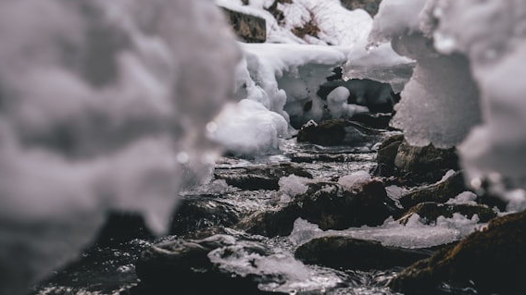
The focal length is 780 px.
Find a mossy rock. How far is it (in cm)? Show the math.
Pixel: (356, 253)
Opposite edges: (294, 251), (428, 255)
Size in the image = sqrt((428 - 294)^2 + (255 - 251)^2) = 134 px
Physical size ≈ 42.6 cm
Depth = focal length * physical size / size in the image = 780 * 42.6 / 134 = 248.0 cm
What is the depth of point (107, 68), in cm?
123.3
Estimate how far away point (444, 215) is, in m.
2.77
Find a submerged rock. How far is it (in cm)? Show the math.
Pixel: (210, 269)
Opposite edges: (136, 267), (282, 273)
Size in the image = sqrt((282 - 136)^2 + (273 - 267)^2) = 146 px
Physical size ≈ 42.6 cm
Depth = focal length * physical size / size in the image = 780 * 42.6 / 146 = 227.6 cm
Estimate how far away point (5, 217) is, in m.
1.12
